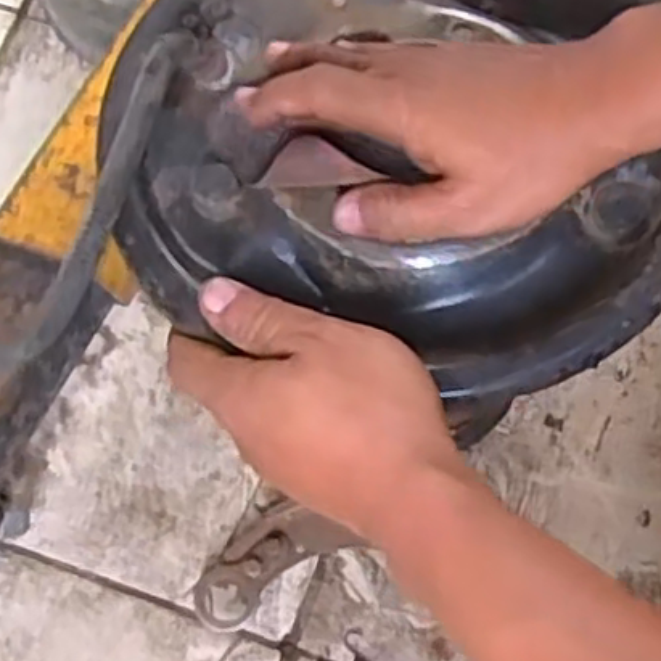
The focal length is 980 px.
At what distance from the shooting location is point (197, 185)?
0.424 metres

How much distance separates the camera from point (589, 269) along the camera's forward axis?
1.354 ft

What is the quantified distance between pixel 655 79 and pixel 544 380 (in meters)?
0.119

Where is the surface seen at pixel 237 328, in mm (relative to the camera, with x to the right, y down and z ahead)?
(-34, 0, 381)

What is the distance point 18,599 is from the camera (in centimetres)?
71.2

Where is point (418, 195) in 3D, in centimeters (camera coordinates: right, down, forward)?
(3.6, -5.3, 38.9)

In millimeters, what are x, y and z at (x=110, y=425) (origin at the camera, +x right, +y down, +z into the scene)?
(-159, 71, 744)

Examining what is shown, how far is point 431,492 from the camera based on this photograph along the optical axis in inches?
12.71

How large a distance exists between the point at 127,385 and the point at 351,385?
1.461 ft

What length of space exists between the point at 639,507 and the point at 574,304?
12.48 inches

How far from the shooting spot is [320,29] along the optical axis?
471 mm

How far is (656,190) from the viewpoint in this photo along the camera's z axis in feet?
1.404

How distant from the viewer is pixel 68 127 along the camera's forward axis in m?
0.631

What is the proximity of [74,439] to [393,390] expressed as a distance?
17.68 inches

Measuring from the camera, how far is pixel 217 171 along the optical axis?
1.395 feet

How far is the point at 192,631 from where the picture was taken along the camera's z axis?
0.687 meters
